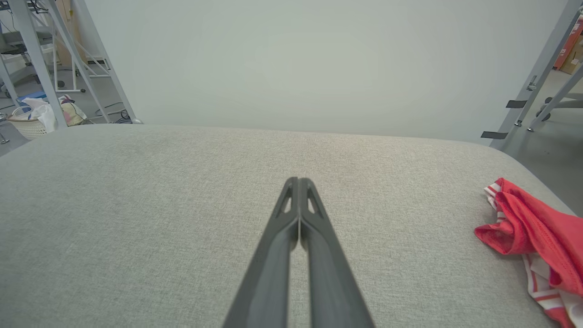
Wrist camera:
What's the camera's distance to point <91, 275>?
Looks like 23.0 cm.

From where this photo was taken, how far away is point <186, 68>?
That's 66.5 cm.

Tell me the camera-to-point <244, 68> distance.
Maybe 63.0 cm.

